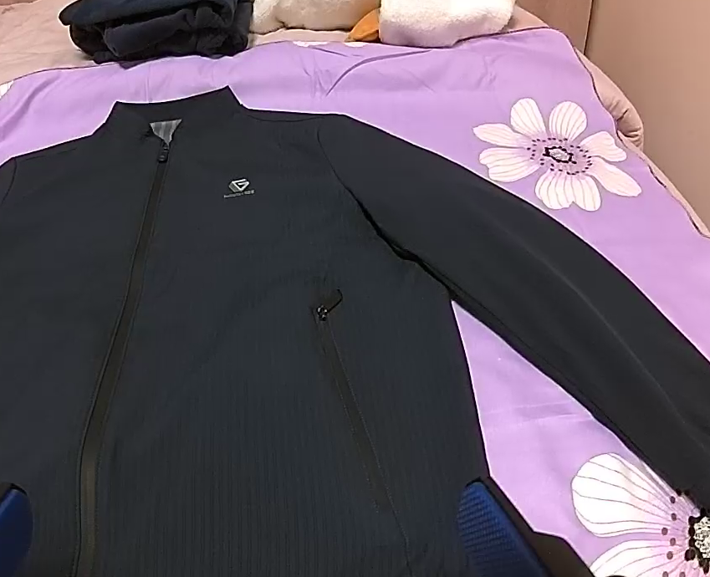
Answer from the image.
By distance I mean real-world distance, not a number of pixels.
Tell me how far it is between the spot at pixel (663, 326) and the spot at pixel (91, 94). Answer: approximately 791 mm
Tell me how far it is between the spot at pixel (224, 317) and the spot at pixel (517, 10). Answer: approximately 868 mm
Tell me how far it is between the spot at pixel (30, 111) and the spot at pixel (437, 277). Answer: approximately 669 mm
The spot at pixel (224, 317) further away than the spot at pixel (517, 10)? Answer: no
